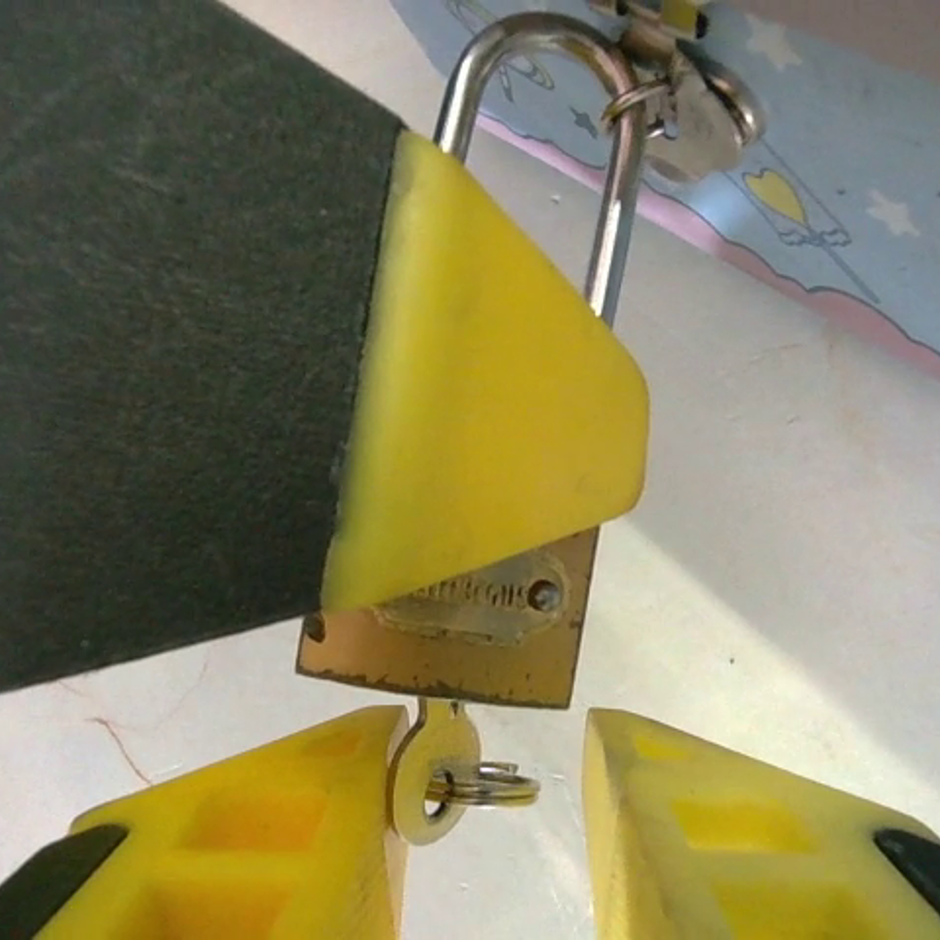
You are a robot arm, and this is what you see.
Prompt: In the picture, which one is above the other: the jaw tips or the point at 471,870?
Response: the jaw tips

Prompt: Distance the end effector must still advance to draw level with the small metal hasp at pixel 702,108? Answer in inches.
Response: 0.9

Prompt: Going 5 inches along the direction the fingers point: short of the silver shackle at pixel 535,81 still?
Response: no

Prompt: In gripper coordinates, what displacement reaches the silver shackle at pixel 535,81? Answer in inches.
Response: 0.2 right, then 2.9 up, then 2.4 forward

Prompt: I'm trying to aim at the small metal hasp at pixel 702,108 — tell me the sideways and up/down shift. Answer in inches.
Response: 0.8 right, then 2.8 up

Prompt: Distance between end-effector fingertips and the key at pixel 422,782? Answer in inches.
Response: 0.7

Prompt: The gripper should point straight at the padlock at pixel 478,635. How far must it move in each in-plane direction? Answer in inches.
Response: 0.1 left, then 0.9 up

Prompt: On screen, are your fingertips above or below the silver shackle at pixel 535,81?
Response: below

